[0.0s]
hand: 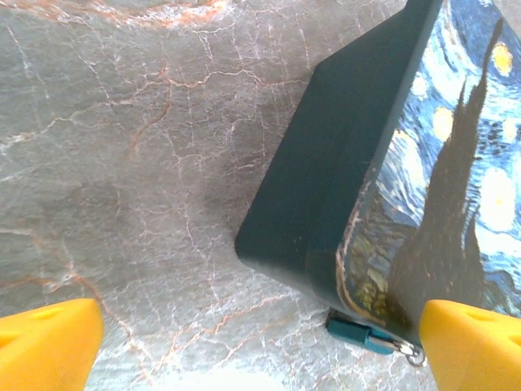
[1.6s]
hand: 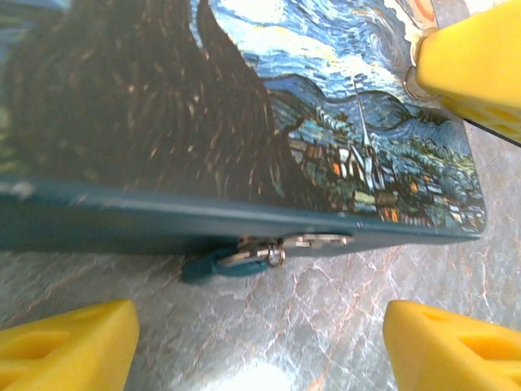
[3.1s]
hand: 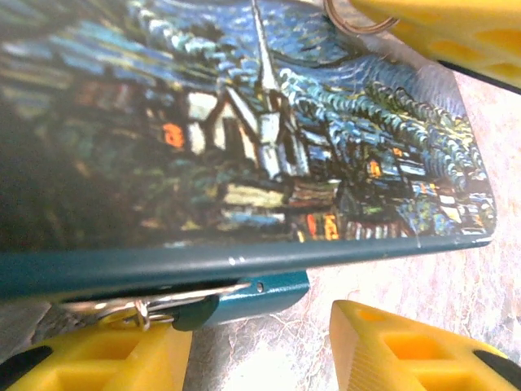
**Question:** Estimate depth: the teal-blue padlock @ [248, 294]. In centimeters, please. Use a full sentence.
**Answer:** The camera is separated from the teal-blue padlock @ [248, 294] by 6.9 centimeters.

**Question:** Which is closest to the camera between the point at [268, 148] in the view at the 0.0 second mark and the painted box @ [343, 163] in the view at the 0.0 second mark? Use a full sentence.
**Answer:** Measured from the camera, the closer of the point at [268, 148] in the view at the 0.0 second mark and the painted box @ [343, 163] in the view at the 0.0 second mark is the painted box @ [343, 163] in the view at the 0.0 second mark.

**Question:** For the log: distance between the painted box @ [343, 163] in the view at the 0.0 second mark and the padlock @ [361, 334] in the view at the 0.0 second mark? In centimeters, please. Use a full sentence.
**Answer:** In the real scene, the painted box @ [343, 163] in the view at the 0.0 second mark and the padlock @ [361, 334] in the view at the 0.0 second mark are separated by 9.7 centimeters, point to point.

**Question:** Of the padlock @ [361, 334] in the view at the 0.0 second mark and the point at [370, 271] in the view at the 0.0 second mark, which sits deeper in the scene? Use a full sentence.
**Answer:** Of the padlock @ [361, 334] in the view at the 0.0 second mark and the point at [370, 271] in the view at the 0.0 second mark, the more remote from the camera is the padlock @ [361, 334] in the view at the 0.0 second mark.

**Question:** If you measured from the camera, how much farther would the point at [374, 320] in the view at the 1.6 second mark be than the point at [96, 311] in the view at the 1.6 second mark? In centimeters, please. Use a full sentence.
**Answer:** From the camera, the point at [374, 320] in the view at the 1.6 second mark is more distant than the point at [96, 311] in the view at the 1.6 second mark by 10.0 centimeters.

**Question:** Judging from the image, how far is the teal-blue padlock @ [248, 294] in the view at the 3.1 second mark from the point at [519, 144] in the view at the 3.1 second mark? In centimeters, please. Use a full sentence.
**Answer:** The distance from the teal-blue padlock @ [248, 294] in the view at the 3.1 second mark to the point at [519, 144] in the view at the 3.1 second mark is 47.8 centimeters.

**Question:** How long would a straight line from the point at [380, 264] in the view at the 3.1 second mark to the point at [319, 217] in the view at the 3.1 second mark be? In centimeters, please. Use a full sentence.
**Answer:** The estimated distance from the point at [319, 217] in the view at the 3.1 second mark to the point at [380, 264] in the view at the 3.1 second mark is 12.6 centimeters.

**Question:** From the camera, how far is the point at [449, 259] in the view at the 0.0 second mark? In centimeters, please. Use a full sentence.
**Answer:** Measured from the camera, the point at [449, 259] in the view at the 0.0 second mark is 10.4 centimeters away.

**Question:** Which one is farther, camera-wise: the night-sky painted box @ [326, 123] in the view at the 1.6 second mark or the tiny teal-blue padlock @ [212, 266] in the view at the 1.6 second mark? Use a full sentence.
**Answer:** Between the tiny teal-blue padlock @ [212, 266] in the view at the 1.6 second mark and the night-sky painted box @ [326, 123] in the view at the 1.6 second mark, the one that lies farther from the camera is the tiny teal-blue padlock.

